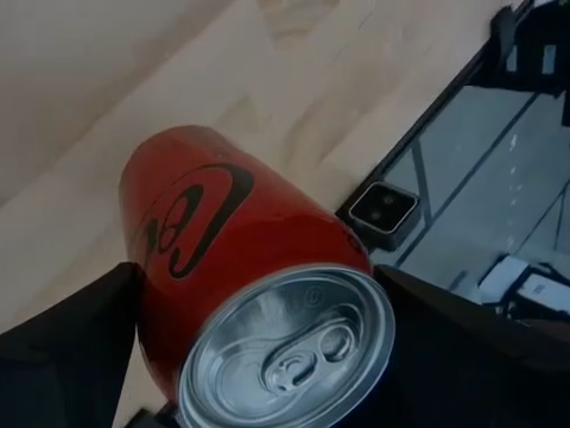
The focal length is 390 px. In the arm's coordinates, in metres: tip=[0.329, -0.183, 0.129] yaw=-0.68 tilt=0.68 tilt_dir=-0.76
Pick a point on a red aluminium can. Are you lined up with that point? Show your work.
Red aluminium can: at (226, 257)
Going straight down, the gripper lands at: (264, 284)
Gap right in the picture ≈ -0.021 m
Gap up in the picture ≈ 0.020 m
Picture right, in the arm's axes = (cos(yaw), sin(yaw)) = (cos(-0.68), sin(-0.68)) = (0.778, -0.629)
Picture up, in the arm's axes = (-sin(yaw), cos(yaw)) = (0.629, 0.778)
Move = gap right × picture right + gap up × picture up = -0.021 × (0.778, -0.629) + 0.020 × (0.629, 0.778) = (-0.004, 0.029) m
Goal = tip + move = (0.329, -0.183) + (-0.004, 0.029) = (0.325, -0.154) m
Length of the move = √((-0.004)² + 0.029²) = 0.029 m
Lined up (within 0.02 m)? 0.029 ≥ 0.02, so no
